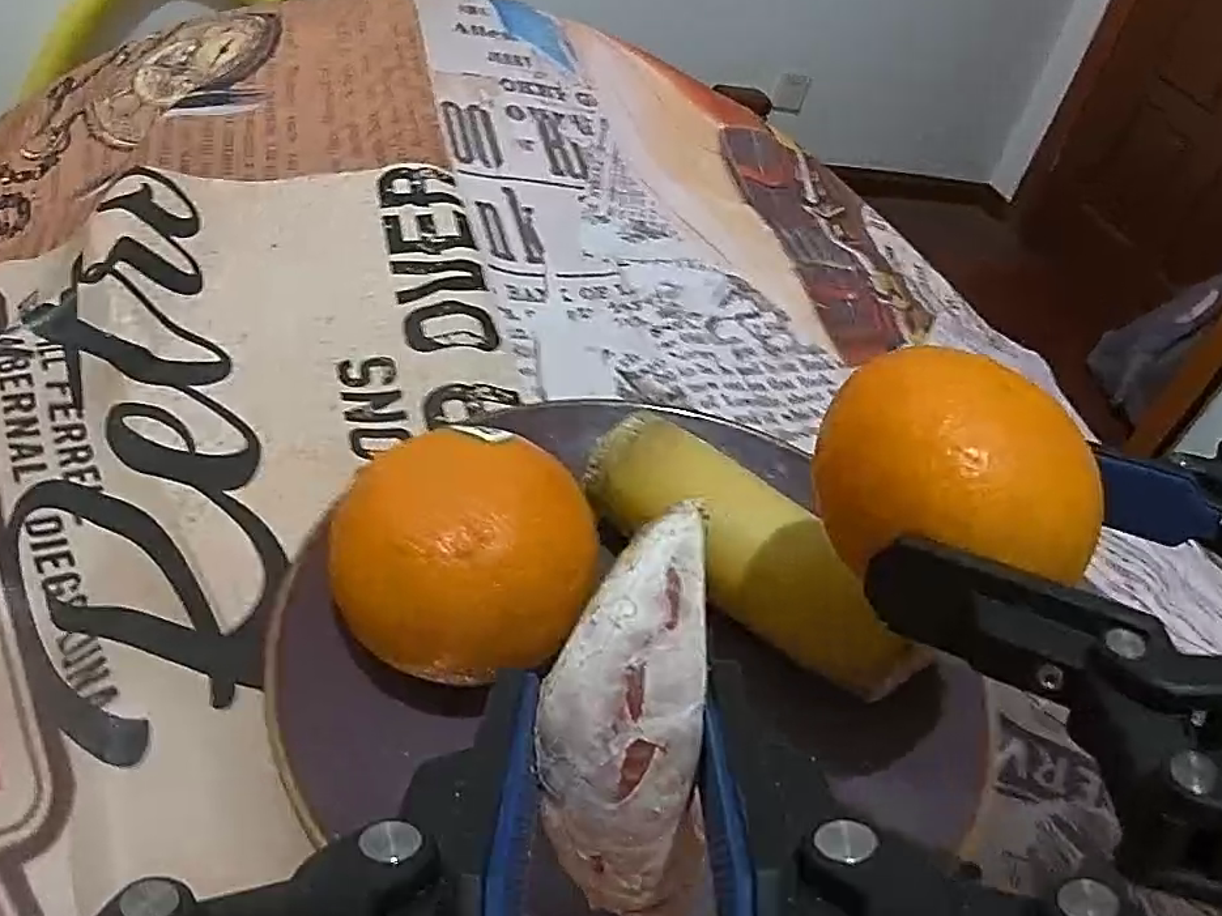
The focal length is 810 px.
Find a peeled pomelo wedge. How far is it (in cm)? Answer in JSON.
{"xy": [629, 729], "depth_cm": 9.9}
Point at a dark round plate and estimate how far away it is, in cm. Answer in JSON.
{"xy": [322, 690], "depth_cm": 18.0}
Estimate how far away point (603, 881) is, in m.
0.111
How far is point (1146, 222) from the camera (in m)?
1.654
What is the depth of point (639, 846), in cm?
10.5
